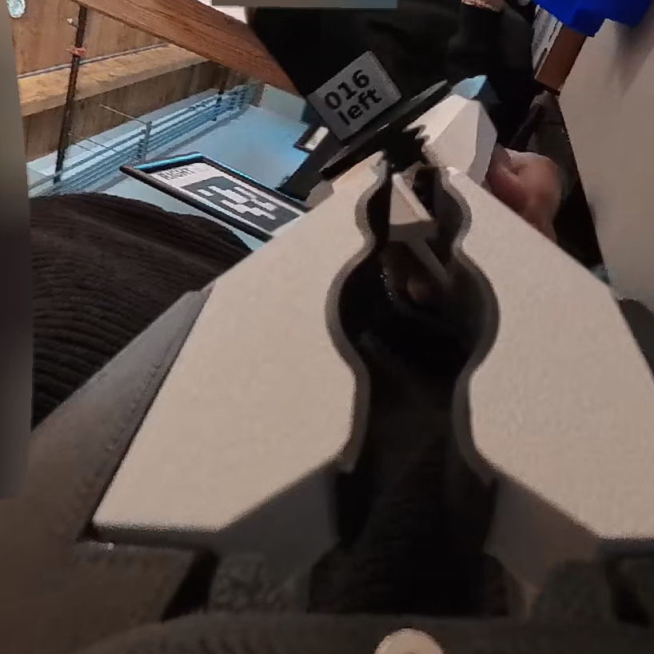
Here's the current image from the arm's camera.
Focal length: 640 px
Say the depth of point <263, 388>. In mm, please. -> around 83 millimetres
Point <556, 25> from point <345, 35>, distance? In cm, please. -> around 61.3 centimetres
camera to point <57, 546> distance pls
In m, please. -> around 0.071 metres
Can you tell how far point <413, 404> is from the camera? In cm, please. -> around 30.3 centimetres
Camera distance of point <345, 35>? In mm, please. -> around 284 millimetres
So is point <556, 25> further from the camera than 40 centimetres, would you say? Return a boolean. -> true
